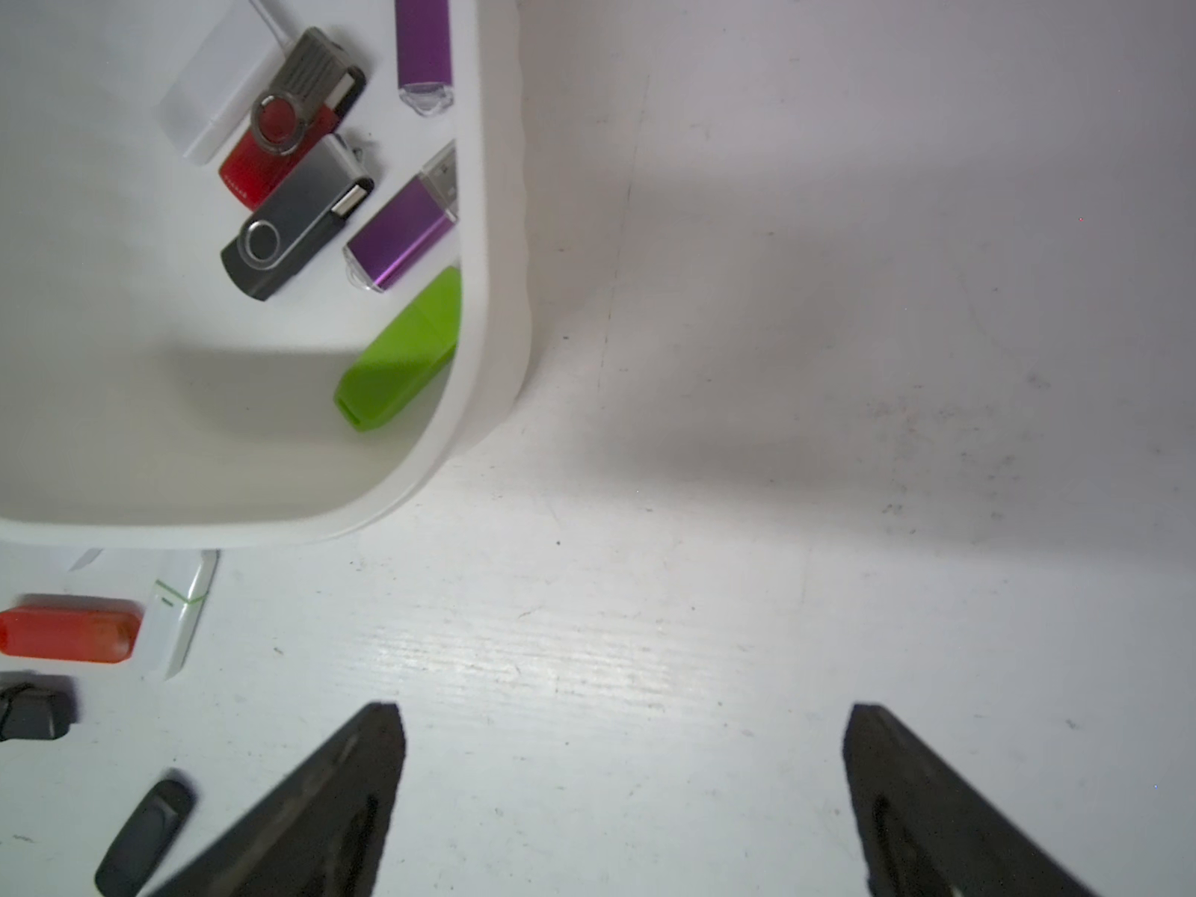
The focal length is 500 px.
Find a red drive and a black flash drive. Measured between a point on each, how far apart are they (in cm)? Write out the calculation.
Red drive: at (302, 107), depth ≈ 15.8 cm
Black flash drive: at (317, 197), depth ≈ 15.8 cm
Gap across the image ≈ 2.7 cm
Depth gap = 15.8 - 15.8 = 0.0 cm
Straight-line distance = √(gap across the image² + depth gap²) = √(2.7² + 0.0²) = 2.7 cm
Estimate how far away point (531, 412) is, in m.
0.165
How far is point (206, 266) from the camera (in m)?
0.178
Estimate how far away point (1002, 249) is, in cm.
14.1
